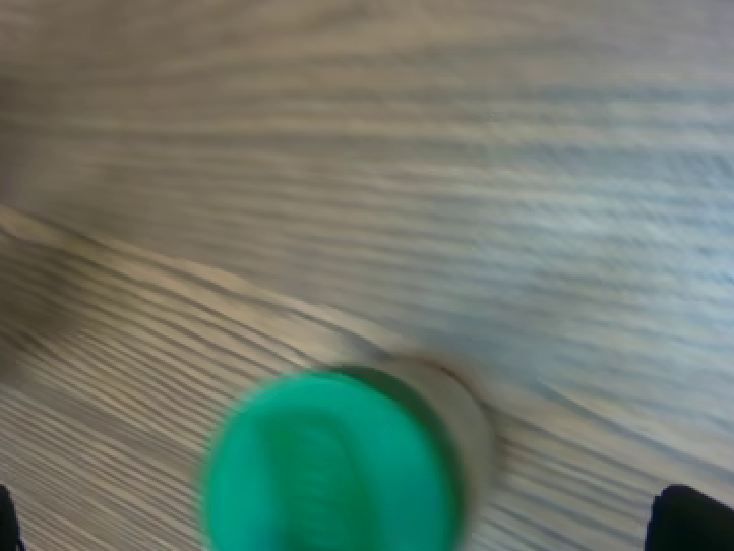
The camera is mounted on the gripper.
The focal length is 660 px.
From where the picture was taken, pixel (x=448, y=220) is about 241mm away.
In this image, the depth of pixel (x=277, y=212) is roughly 263mm.
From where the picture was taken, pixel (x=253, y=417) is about 163mm away.
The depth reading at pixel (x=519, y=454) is 226mm.
